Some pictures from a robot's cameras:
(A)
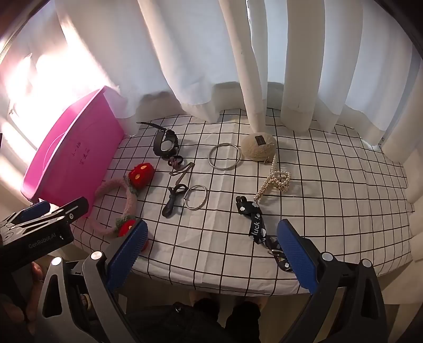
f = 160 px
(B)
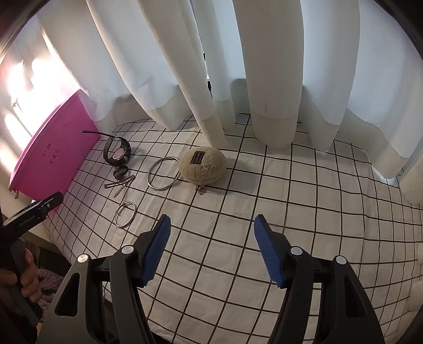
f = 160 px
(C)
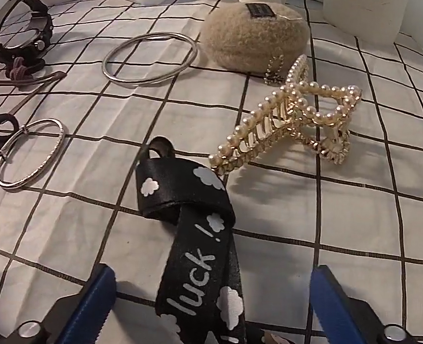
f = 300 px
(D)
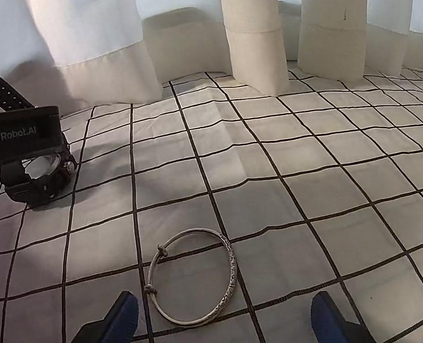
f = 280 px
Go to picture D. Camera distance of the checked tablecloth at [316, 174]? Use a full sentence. The z-distance from the camera to the checked tablecloth at [316, 174] is 177 millimetres.
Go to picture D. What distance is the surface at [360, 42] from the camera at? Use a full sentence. As far as I can tell, the surface at [360, 42] is 268 millimetres from the camera.
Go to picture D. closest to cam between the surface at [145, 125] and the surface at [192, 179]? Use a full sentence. Of the surface at [192, 179] and the surface at [145, 125], the one nearer the lens is the surface at [192, 179].
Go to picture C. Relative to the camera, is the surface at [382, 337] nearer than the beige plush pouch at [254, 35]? Yep
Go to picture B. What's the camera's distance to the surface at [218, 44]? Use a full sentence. Looking through the camera, the surface at [218, 44] is about 178 millimetres away.
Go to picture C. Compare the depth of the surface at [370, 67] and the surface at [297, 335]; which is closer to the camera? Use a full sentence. Measured from the camera, the closer of the surface at [370, 67] and the surface at [297, 335] is the surface at [297, 335].
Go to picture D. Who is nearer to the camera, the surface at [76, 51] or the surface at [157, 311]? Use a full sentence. Between the surface at [76, 51] and the surface at [157, 311], the one closer to the camera is the surface at [157, 311].
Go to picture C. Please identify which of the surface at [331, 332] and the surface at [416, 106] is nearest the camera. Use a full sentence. Between the surface at [416, 106] and the surface at [331, 332], the nearer to the camera turns out to be the surface at [331, 332].
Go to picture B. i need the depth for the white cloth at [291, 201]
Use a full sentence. From where the picture was taken, the white cloth at [291, 201] is about 216 millimetres away.
